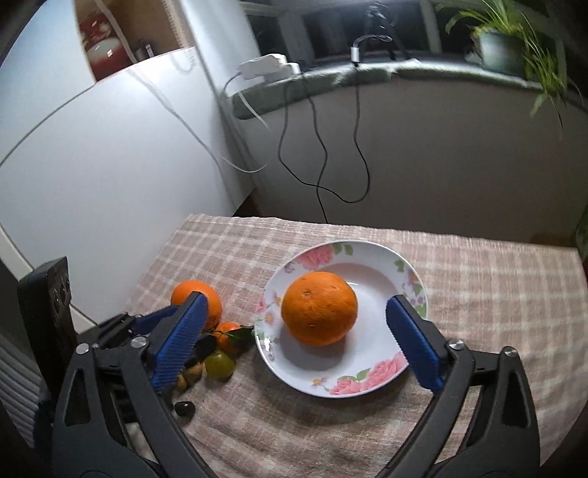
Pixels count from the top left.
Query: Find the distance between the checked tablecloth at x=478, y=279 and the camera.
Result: 20.6 cm
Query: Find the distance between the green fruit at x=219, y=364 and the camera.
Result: 20.7 cm
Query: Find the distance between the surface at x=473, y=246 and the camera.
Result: 23.8 cm
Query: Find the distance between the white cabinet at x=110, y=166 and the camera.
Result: 32.9 cm
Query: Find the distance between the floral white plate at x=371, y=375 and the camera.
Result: 16.2 cm
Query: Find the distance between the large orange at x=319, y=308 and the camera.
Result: 18.8 cm
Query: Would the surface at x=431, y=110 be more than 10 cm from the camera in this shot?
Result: Yes
